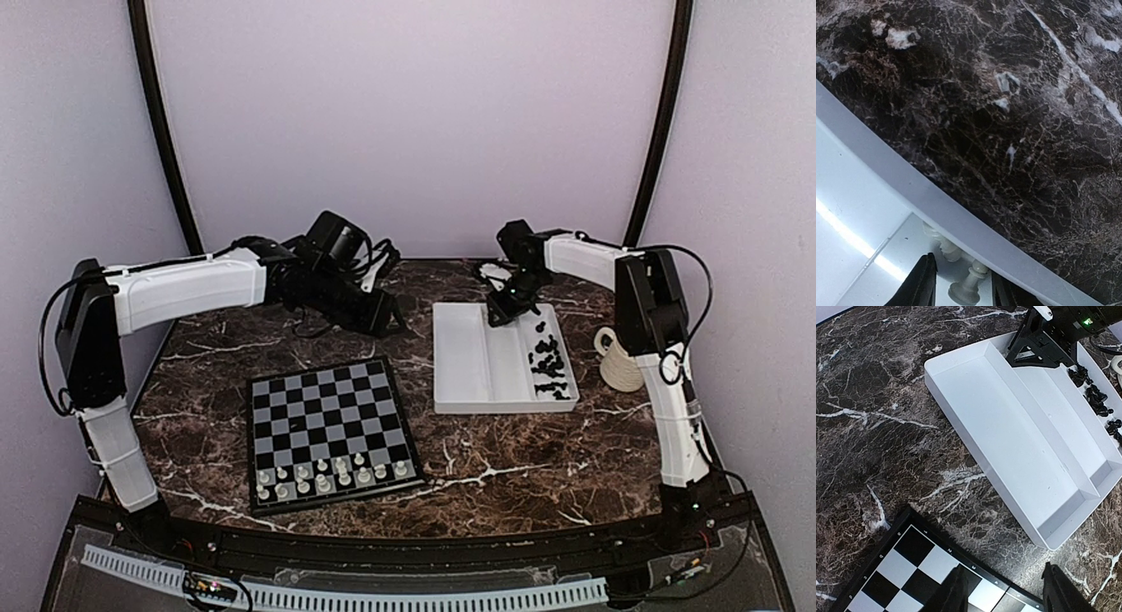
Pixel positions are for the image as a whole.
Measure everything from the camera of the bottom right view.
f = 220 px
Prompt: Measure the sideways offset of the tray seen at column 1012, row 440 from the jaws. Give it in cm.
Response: Should be 1.2 cm right.

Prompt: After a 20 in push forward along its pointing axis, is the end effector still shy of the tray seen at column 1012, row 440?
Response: no

